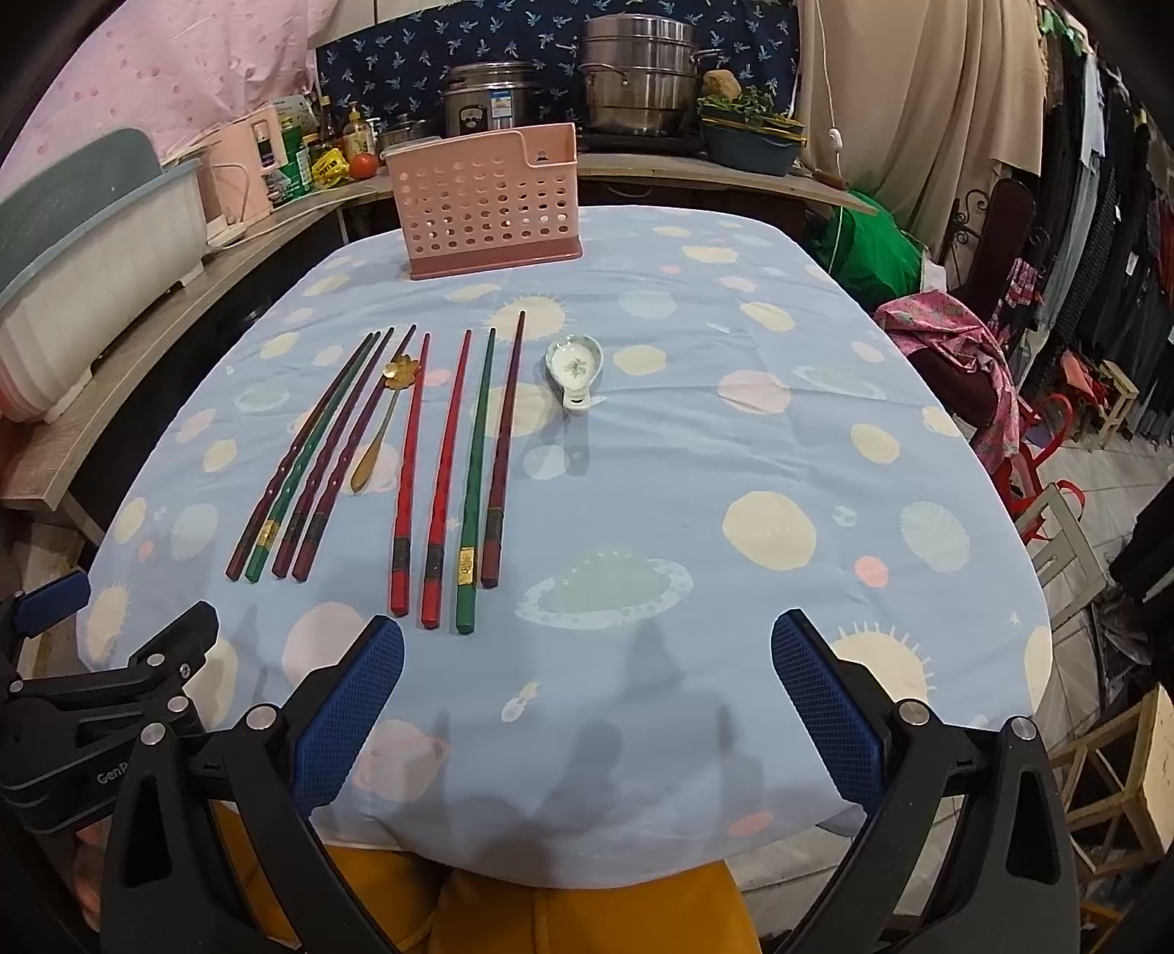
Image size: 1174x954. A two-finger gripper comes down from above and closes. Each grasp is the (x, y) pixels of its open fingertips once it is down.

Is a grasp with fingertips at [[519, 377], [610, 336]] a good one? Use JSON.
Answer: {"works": true}

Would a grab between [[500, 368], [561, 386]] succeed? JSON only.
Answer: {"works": false, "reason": "slips"}

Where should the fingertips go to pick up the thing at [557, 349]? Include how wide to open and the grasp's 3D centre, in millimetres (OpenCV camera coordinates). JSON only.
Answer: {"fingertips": [[511, 374], [621, 336]], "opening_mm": 86, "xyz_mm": [-14, -96, 302]}

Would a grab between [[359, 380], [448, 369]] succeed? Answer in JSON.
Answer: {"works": true}

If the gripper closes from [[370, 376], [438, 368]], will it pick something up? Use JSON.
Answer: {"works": true}

